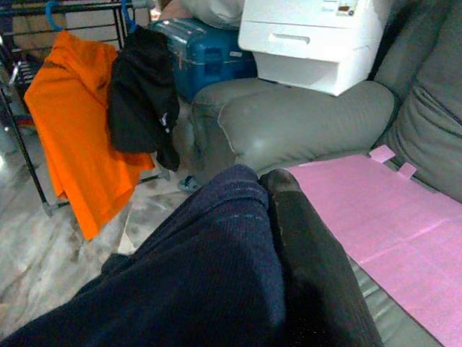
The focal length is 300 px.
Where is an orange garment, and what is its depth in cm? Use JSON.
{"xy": [97, 176], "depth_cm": 82.3}
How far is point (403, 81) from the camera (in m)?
0.917
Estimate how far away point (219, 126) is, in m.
0.863
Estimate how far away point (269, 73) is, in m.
0.943
